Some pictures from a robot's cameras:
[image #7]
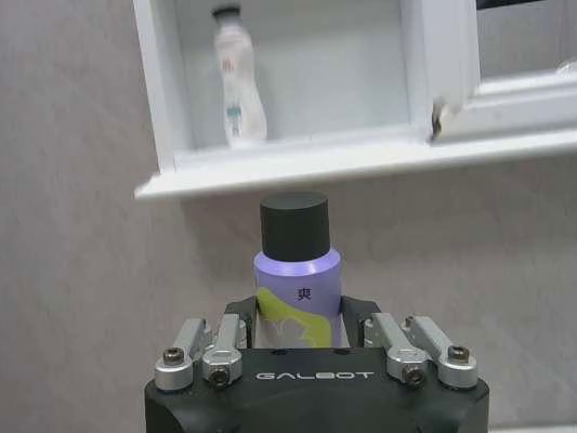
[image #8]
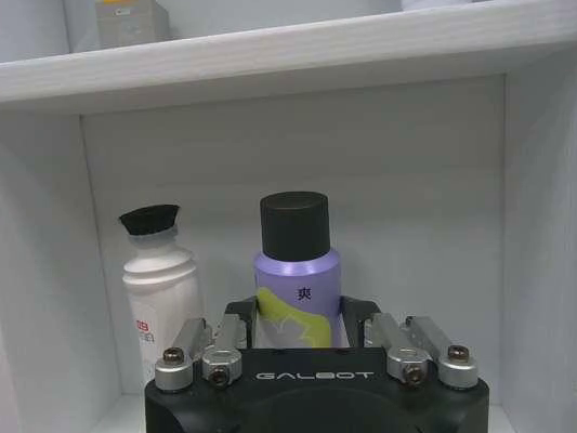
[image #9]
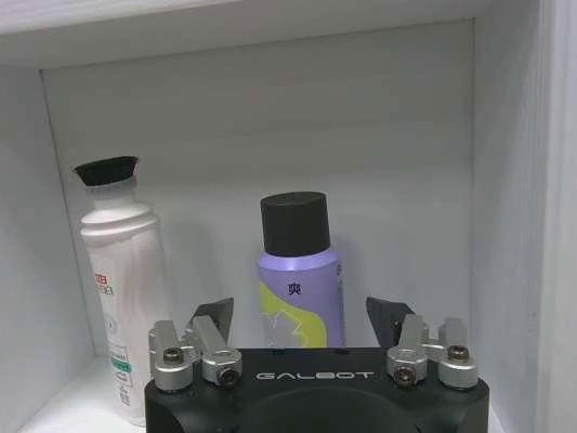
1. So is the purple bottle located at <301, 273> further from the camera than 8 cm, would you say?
yes
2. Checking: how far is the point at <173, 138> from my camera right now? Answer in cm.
26.3 cm
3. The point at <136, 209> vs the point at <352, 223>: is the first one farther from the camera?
no
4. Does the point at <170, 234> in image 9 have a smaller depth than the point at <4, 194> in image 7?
yes
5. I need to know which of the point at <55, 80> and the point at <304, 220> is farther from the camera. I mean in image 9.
the point at <55, 80>
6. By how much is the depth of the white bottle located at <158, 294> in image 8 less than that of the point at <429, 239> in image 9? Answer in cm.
4.4 cm
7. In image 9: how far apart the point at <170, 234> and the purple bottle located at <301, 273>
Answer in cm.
11.5 cm
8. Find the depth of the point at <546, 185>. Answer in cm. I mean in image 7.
51.3 cm
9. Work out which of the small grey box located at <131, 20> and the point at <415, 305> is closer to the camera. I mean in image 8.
the small grey box located at <131, 20>
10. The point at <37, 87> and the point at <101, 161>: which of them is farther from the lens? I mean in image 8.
the point at <101, 161>
